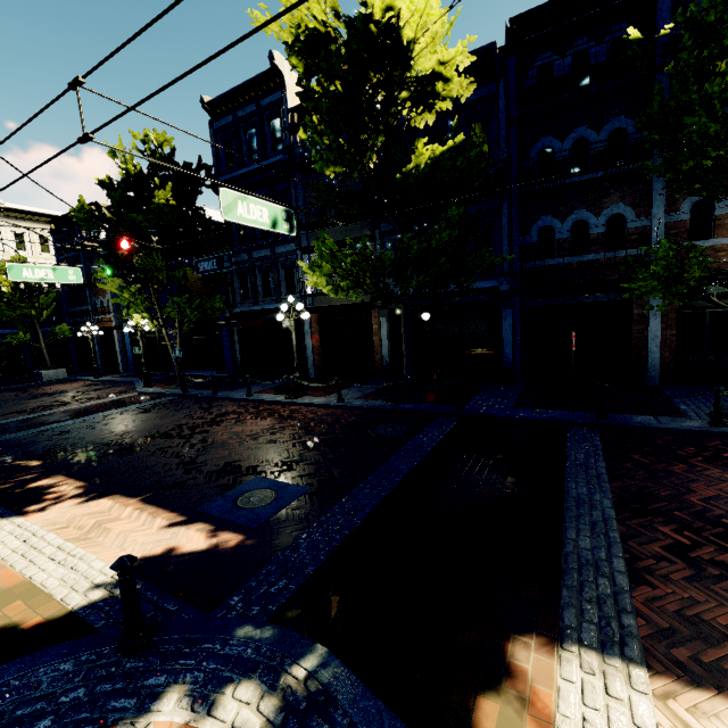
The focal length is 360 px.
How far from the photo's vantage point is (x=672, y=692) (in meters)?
2.70

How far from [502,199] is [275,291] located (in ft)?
36.6

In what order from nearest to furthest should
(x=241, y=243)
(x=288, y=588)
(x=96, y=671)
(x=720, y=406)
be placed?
(x=96, y=671) < (x=288, y=588) < (x=720, y=406) < (x=241, y=243)

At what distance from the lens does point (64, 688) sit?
3.02m

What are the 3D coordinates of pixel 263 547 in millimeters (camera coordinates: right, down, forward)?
(-1328, 2423, 4801)

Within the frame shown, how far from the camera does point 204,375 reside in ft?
70.5

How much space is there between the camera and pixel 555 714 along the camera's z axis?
2600 mm

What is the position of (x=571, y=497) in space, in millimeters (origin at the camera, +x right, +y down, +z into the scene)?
(3114, 2005, 5461)

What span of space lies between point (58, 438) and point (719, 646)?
14.3 meters

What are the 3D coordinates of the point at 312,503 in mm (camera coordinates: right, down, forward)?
(-835, 2249, 5875)

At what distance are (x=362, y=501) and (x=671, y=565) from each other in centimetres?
385

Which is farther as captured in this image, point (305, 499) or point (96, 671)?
point (305, 499)

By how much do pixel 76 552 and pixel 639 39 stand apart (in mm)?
14185

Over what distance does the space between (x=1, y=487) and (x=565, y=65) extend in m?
18.6

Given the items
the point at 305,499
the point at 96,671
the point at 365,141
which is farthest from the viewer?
the point at 365,141

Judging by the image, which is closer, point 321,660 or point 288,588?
point 321,660

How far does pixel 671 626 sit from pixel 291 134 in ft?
64.0

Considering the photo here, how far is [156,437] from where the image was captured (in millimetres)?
10164

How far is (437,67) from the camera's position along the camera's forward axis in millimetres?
8156

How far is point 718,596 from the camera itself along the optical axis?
352 cm

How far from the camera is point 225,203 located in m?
5.64

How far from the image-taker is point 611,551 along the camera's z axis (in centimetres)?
424

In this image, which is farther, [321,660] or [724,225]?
[724,225]
